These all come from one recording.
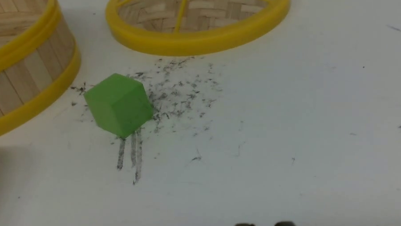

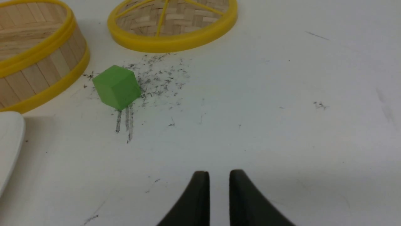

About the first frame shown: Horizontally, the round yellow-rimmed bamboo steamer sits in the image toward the left.
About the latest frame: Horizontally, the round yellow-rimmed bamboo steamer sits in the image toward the left.
